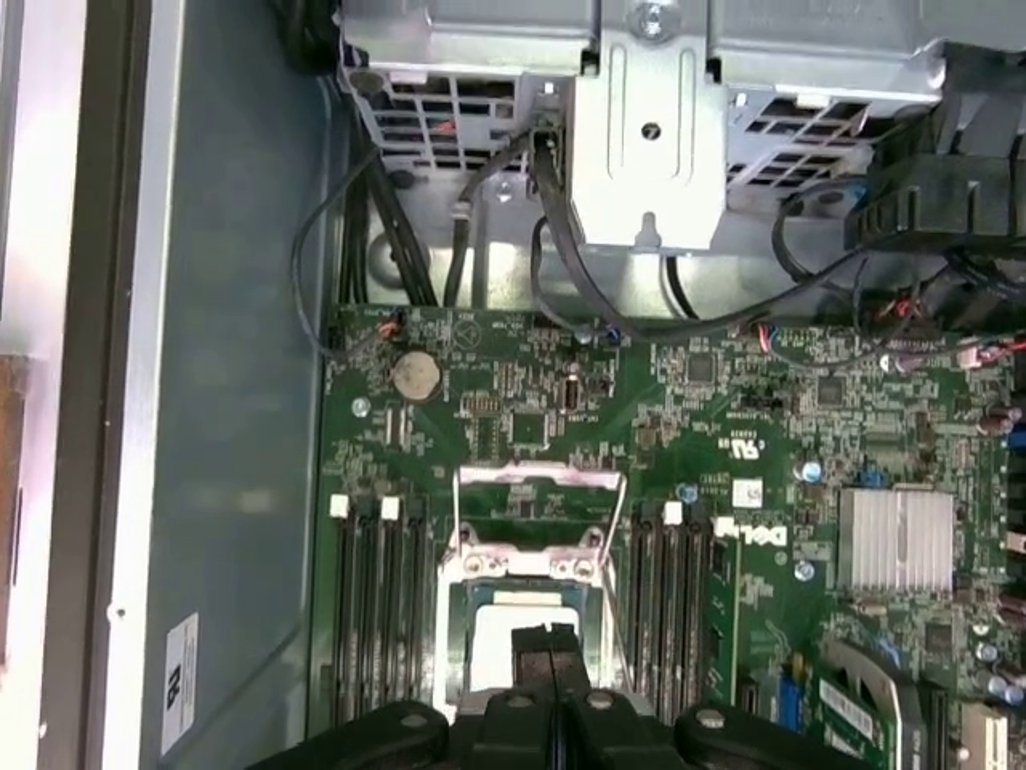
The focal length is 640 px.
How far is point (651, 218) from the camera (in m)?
0.20
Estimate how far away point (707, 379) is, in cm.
27.7
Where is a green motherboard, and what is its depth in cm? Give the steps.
Location: (789, 522)
Opposite edges: (315, 517), (1004, 556)
Span in the image = √((1004 - 315)² + (556 - 517)²) = 690 px
Actual span ≈ 30.1 cm
Distance from the camera = focal length × actual span / span in the image = 640 × 30.1 / 690 = 27.9 cm
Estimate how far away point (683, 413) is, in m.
0.28
